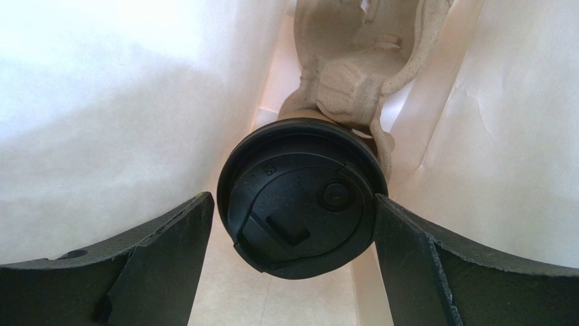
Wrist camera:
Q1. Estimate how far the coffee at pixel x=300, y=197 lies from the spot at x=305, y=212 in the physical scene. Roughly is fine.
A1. 1cm

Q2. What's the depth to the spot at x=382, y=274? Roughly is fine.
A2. 14cm

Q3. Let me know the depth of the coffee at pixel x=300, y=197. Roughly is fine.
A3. 15cm

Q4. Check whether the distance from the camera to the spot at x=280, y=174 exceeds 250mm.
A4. no

